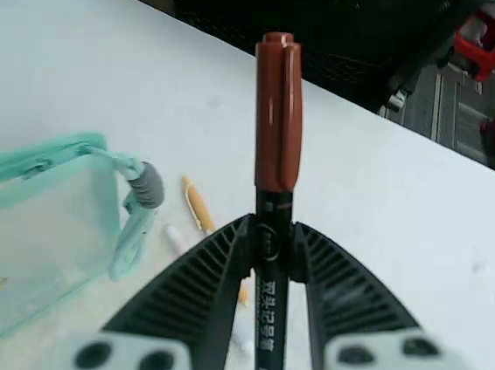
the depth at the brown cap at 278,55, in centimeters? Roughly 11 cm.
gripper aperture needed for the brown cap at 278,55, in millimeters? Close to 14 mm.
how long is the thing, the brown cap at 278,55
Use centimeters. Roughly 5 cm at its longest.
